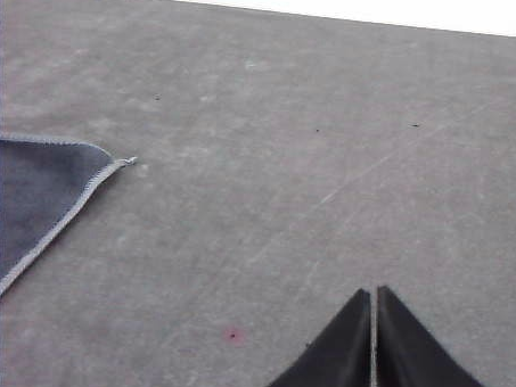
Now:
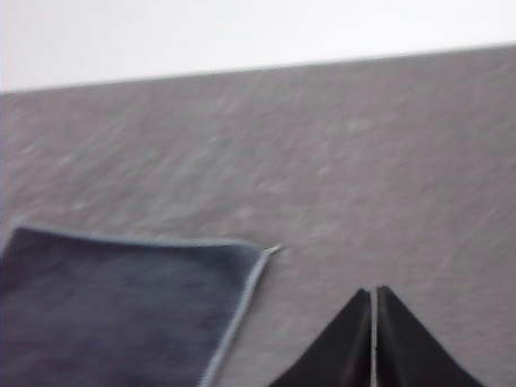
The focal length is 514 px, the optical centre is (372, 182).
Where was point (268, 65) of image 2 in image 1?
out of view
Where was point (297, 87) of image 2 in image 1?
[194, 22]
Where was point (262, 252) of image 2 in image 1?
[114, 160]
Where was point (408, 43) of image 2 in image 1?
[321, 6]
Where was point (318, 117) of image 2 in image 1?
[211, 52]
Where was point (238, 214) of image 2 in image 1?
[94, 123]
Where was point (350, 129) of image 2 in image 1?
[245, 67]
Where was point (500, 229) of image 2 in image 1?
[389, 174]
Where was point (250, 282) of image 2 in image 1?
[90, 187]
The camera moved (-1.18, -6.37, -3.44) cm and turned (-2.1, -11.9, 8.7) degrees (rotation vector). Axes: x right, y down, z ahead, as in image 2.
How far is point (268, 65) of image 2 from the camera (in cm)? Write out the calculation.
In image 1: out of view, so can't triangulate
Estimated depth ~ 75.8 cm
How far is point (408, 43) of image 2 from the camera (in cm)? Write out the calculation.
In image 1: (321, 6)
Lens distortion: small
Corrected for the turn = (321, 6) rotated by (2.1, 11.9, -8.7) degrees = (400, -13)
Shift in y = -13 - 43 = -56 px
Pixels from centre = -13 - 182 = -195 px
Depth = (focal length * move down - pixels from centre * move ahead) / shift = (514 * (-6.37) - (-195) * (-3.44)) / (-56) = (-3274.18 - 670.8) / (-56) = -3944.98 / (-56) = 70.4 cm
